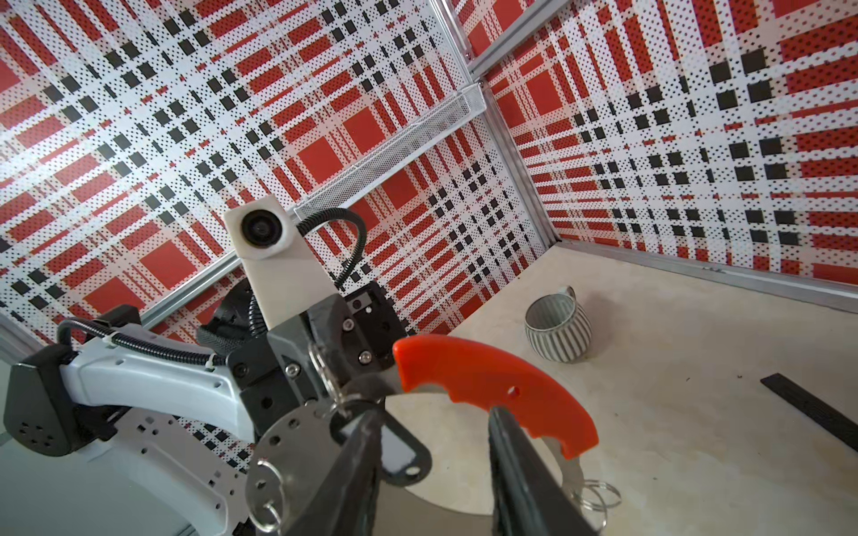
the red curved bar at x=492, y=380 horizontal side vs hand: Right
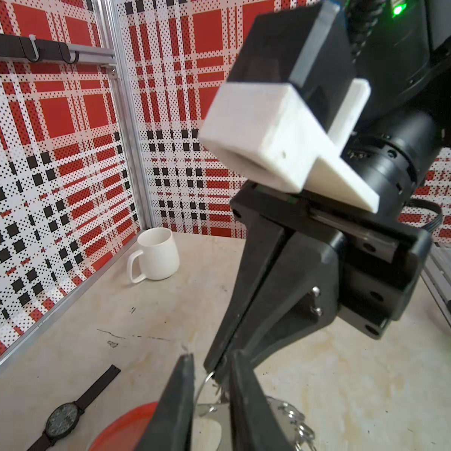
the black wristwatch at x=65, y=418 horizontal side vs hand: Left
